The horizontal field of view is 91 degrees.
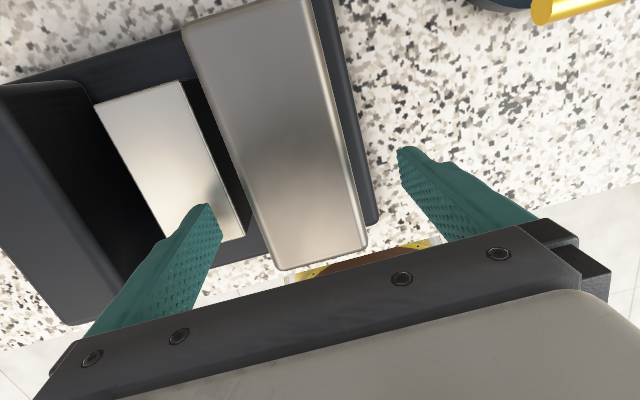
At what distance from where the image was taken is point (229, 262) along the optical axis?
27.3 centimetres

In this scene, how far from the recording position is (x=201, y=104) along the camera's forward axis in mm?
190

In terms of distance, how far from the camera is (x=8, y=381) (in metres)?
1.51

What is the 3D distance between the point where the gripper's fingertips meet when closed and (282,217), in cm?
2.1

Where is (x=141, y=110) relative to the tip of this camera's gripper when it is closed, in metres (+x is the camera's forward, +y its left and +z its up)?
(-0.015, 0.088, 0.045)

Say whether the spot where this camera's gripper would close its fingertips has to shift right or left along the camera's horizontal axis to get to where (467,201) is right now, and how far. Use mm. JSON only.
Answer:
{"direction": "right", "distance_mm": 58}

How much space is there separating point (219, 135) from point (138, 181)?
0.183 feet

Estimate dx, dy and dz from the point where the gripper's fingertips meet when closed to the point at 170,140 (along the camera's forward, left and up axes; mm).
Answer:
(-7, 76, 30)

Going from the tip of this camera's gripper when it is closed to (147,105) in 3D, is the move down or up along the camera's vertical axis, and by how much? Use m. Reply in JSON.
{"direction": "up", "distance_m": 0.047}

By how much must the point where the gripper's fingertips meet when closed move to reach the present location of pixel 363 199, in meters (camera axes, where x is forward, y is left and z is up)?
(0.071, -0.043, -0.003)

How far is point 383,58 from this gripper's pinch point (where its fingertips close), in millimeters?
127

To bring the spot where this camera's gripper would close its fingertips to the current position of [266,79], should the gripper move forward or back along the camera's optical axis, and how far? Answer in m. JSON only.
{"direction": "back", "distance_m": 0.039}

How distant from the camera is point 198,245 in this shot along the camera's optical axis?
157 millimetres

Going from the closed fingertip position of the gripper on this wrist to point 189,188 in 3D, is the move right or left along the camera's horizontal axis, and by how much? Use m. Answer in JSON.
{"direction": "left", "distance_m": 0.070}

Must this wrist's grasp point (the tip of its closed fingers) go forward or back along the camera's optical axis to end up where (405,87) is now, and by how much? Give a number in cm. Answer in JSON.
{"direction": "forward", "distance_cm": 6.0}

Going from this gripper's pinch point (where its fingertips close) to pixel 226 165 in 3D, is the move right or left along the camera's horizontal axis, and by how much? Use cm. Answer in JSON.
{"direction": "left", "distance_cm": 5.3}

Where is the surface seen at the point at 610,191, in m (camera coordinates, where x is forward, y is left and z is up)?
(1.307, -1.198, 0.035)

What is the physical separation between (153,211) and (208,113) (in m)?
0.07

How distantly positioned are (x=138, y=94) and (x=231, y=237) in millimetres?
97

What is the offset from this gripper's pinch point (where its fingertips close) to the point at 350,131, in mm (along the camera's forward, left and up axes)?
(48, -31, 47)
